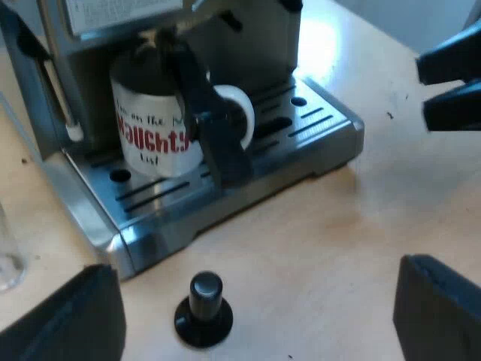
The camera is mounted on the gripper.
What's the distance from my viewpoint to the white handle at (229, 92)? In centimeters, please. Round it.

38 centimeters.

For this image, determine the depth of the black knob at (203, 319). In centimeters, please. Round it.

37 centimeters.

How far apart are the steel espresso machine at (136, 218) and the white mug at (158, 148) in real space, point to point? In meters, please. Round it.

0.06 meters.

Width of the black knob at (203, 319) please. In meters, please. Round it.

0.05 meters.

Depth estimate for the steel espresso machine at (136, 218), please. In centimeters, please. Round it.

39 centimeters.

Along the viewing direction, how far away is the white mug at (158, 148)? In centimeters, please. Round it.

39 centimeters.

